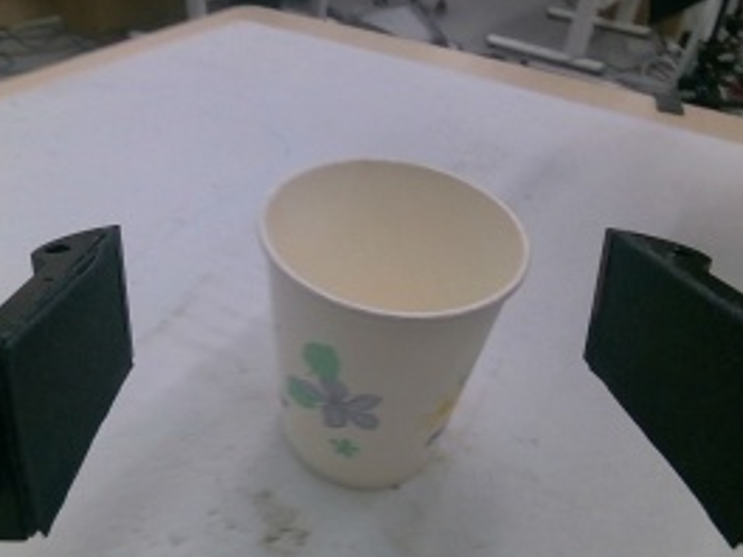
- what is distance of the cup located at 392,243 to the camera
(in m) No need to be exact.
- around 0.19 m
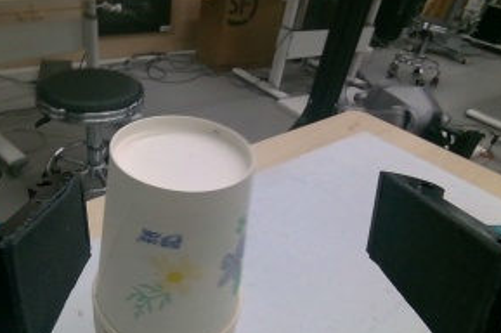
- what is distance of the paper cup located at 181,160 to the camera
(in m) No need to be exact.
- around 0.14 m
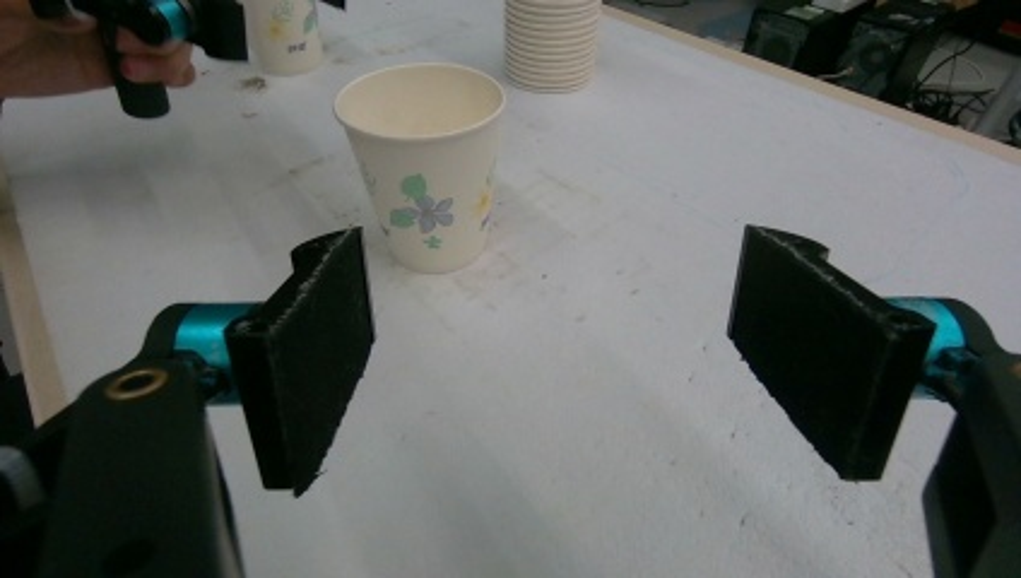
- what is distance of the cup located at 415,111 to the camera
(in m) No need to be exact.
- around 0.25 m
